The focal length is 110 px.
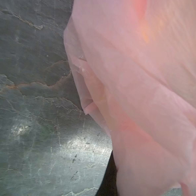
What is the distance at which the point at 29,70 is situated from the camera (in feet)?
0.455

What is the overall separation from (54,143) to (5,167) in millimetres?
48

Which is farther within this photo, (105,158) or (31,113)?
(105,158)

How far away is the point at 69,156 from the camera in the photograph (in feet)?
0.512

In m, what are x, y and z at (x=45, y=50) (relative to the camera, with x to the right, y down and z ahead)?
(-0.058, -0.051, 0.140)

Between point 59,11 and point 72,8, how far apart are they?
0.017m

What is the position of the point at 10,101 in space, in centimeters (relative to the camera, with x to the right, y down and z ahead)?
(-9.0, 0.3, 13.8)

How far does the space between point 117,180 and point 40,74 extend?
0.128 metres

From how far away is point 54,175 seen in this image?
0.154 meters

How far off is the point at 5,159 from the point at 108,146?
11.6cm

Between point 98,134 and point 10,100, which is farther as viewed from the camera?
point 98,134

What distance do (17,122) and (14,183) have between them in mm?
63

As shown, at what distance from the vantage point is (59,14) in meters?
0.139

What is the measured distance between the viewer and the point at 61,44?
14.3 centimetres

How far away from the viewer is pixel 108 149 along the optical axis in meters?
0.167

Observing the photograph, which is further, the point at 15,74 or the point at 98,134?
the point at 98,134

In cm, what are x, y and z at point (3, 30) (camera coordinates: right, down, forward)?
(-9.4, -6.4, 13.1)

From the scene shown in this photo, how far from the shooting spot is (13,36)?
0.133 m

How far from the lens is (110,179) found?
72 millimetres

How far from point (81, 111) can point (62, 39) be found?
0.282 feet

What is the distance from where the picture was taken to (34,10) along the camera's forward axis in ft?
0.441
